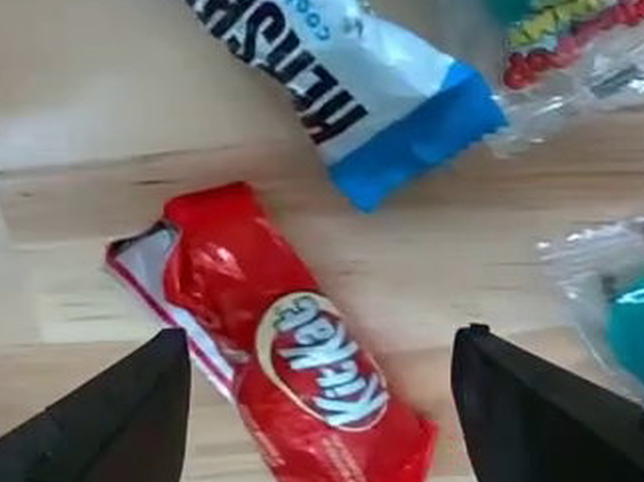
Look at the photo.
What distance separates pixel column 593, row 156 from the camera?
126 mm
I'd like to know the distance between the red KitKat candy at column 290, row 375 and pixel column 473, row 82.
63 mm
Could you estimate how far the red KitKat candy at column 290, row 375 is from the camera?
125 mm
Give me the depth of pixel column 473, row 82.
106 mm
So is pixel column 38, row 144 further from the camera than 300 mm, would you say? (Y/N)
N
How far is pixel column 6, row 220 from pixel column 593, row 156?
122 mm
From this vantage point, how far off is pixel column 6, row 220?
138 mm
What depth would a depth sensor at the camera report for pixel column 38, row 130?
128 mm
